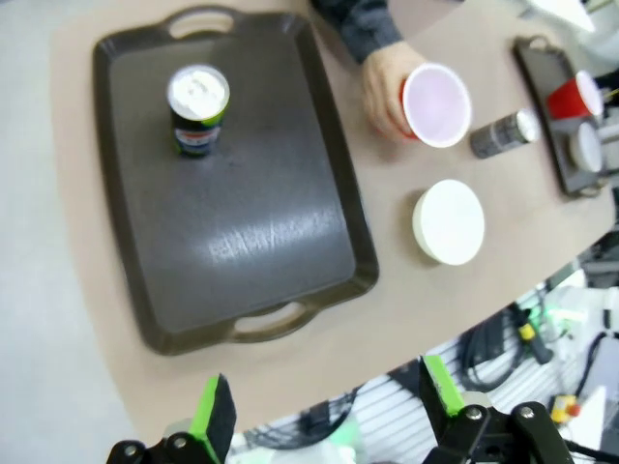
### How far into the scene is point [104, 276], counting from the camera? I need it in cm. Number only.
34.5

### Would you say point [29, 219] lies more than 44 cm from where the camera is?
No.

### Work out how far point [231, 423] is from the camera's viewpoint. I need it in cm. Number only.
11.8

### How far back is point [415, 301] relative to point [190, 41], as seen by the camera? I need it in cm. Number only.
9.4

### Can you tell if point [415, 282] is more than 70 cm away from the camera?
No.

### Quick one: depth of point [483, 125]? I need it in cm. Number only.
54.5

### What is the distance between point [415, 301] and point [415, 282], measured point to point? I need it in cm. Number only.
2.6

